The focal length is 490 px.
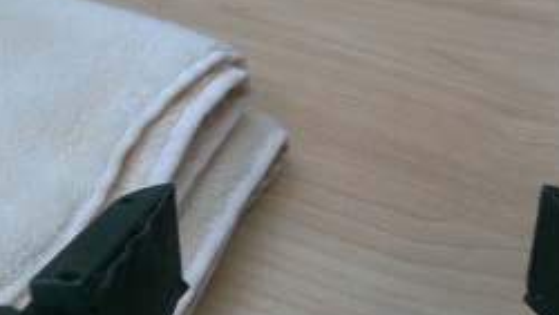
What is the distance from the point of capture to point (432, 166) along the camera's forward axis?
0.186 metres

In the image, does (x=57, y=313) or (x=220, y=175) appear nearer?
(x=57, y=313)

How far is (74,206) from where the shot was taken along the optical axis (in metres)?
0.138

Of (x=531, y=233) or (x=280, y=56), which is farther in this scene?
(x=280, y=56)

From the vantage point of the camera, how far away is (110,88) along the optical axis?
0.157 meters

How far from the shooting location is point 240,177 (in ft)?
0.535

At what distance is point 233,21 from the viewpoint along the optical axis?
0.869 ft

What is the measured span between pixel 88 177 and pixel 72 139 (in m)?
0.017

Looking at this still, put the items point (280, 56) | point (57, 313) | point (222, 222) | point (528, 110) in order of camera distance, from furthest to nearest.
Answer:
1. point (280, 56)
2. point (528, 110)
3. point (222, 222)
4. point (57, 313)

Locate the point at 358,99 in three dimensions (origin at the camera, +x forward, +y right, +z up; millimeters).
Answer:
(215, 36, 26)

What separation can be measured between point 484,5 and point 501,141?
0.099 m

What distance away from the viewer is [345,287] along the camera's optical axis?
15.7 cm

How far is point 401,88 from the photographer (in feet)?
0.714

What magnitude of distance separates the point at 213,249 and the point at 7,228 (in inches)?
2.21

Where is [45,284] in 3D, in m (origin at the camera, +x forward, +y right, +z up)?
(0.064, -0.030, -0.016)

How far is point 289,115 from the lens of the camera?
0.700 ft

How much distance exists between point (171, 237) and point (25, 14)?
13.0cm

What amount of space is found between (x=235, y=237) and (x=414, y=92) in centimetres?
10.3

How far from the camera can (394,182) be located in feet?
0.600

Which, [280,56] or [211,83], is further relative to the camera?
[280,56]

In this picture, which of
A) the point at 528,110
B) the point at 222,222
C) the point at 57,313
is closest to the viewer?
the point at 57,313

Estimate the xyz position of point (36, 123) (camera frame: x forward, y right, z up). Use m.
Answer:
(0.158, -0.076, 0.010)

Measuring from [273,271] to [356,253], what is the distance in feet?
0.095
